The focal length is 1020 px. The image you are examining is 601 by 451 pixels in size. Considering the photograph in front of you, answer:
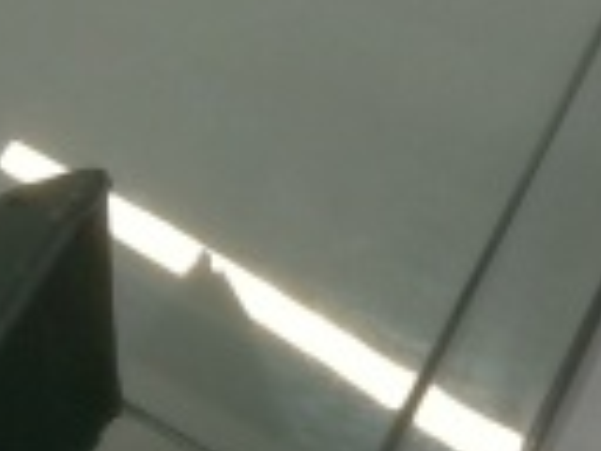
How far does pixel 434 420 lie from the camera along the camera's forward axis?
118 millimetres

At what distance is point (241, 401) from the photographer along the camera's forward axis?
0.126 meters

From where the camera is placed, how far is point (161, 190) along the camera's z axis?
0.447 feet

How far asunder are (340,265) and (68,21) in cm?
5.6

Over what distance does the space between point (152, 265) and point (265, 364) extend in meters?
0.021

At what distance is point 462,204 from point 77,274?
0.053 metres

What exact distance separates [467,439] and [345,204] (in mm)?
32

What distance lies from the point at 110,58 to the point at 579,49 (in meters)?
0.064

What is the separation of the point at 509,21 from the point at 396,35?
0.047 ft

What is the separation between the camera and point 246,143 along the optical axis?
0.133m

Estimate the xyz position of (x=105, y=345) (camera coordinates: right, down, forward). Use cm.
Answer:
(-1.8, 1.1, 9.3)

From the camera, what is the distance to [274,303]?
12.7cm

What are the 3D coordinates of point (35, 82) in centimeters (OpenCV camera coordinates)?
(-3.8, -2.1, 14.7)

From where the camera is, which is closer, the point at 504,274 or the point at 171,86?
the point at 504,274

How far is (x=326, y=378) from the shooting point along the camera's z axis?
12.3 cm

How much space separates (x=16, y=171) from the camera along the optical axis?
145mm

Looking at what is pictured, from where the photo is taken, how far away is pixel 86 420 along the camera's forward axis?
89mm

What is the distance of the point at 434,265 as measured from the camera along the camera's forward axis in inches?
4.78

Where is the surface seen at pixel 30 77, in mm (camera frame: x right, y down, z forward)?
(-39, -22, 148)
